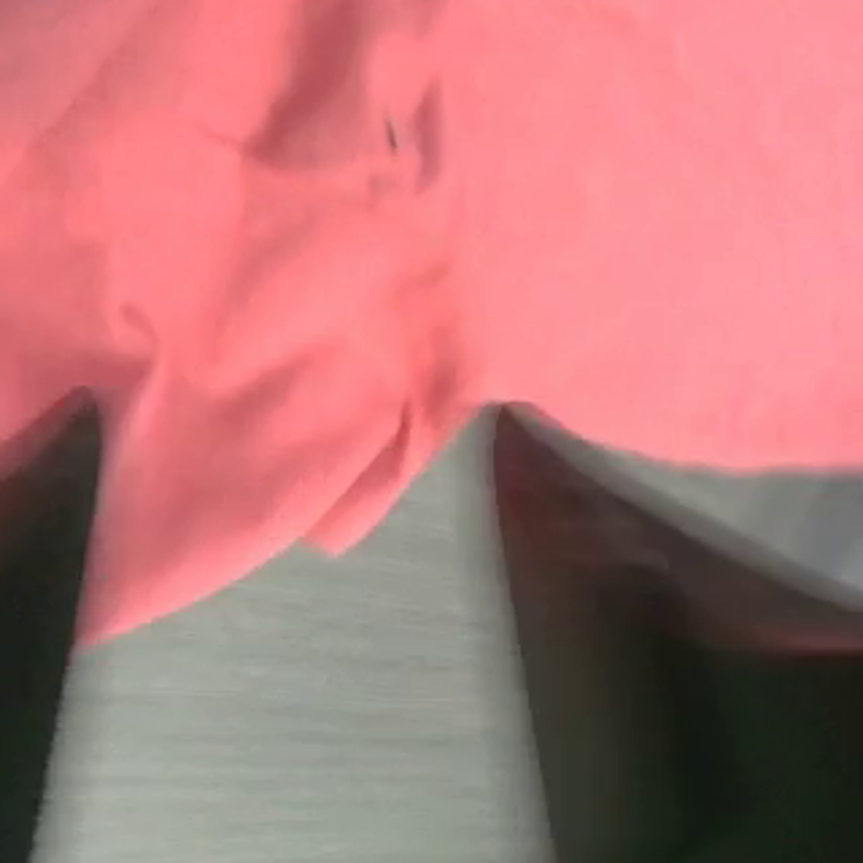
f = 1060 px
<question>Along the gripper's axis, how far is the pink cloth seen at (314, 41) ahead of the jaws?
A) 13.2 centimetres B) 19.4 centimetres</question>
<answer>A</answer>
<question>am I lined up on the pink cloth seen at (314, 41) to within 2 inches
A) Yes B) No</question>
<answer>A</answer>
